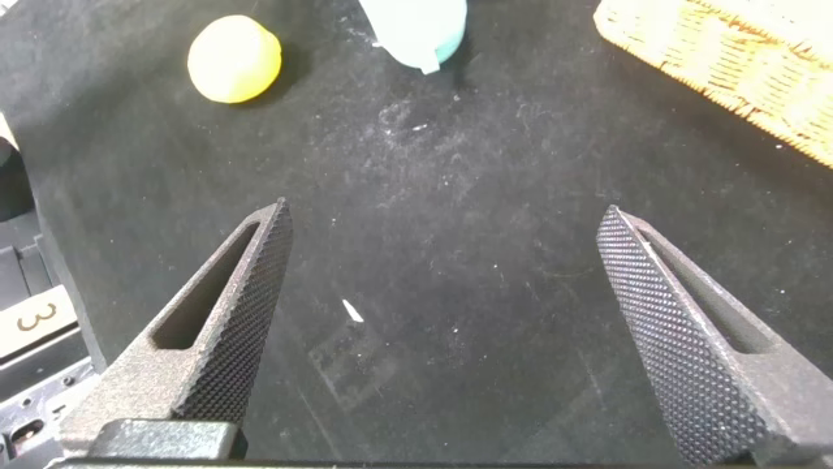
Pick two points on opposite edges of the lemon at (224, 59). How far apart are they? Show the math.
Real span: about 8.0 cm
Edge pixels: (188, 59), (280, 59)
Span in the image = 280 - 188 = 92 px
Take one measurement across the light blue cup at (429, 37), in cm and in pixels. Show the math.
Real span: about 6.8 cm
Edge pixels: (376, 37), (462, 37)
Span in the image = 462 - 376 = 86 px
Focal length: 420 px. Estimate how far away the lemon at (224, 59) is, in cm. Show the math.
Depth = focal length * real span / span in the image = 420 * 8.0 / 92 = 36.5 cm
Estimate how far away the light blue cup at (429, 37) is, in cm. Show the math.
Depth = focal length * real span / span in the image = 420 * 6.8 / 86 = 33.2 cm
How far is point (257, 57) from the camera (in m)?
0.36
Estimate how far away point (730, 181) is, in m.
0.26
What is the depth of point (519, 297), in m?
0.27
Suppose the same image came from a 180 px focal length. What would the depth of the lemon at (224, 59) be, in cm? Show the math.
Depth = focal length * real span / span in the image = 180 * 8.0 / 92 = 15.7 cm
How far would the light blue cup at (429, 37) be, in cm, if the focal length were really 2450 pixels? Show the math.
Depth = focal length * real span / span in the image = 2450 * 6.8 / 86 = 193.7 cm
